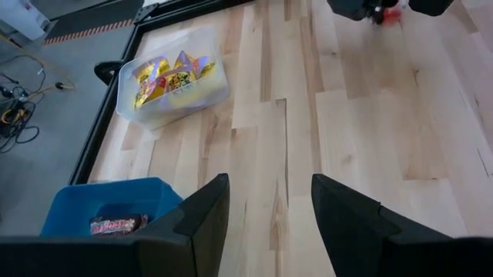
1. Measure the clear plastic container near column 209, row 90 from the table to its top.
It's 0.061 meters tall.
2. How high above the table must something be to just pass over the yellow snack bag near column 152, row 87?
It reaches 0.061 meters.
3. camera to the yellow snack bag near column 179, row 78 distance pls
About 0.419 meters.
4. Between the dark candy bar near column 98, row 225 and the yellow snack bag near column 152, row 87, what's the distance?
roughly 0.227 meters
